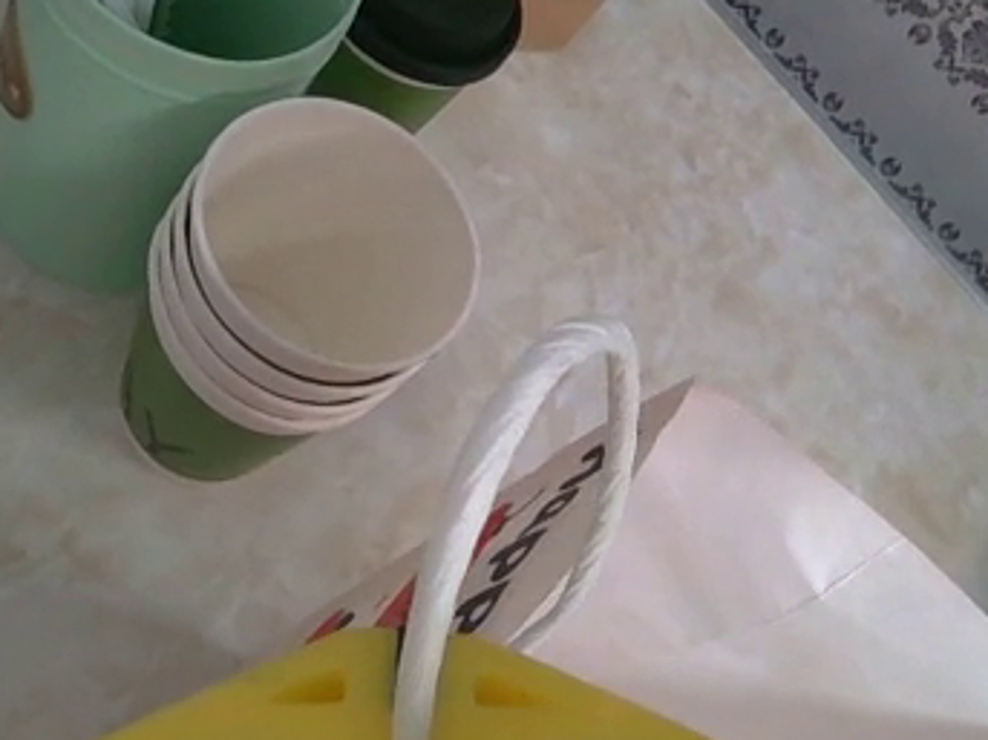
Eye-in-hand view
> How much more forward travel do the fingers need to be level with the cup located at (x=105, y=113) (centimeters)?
I'd say 27.4 centimeters.
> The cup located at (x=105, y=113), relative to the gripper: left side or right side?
Pretty sure it's left.
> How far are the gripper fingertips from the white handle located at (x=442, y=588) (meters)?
About 0.017 meters from the white handle located at (x=442, y=588).
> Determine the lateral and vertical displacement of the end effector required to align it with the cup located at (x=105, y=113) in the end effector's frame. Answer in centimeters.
The sideways and vertical offset from the gripper's axis to the cup located at (x=105, y=113) is 9.6 centimeters left and 3.8 centimeters down.
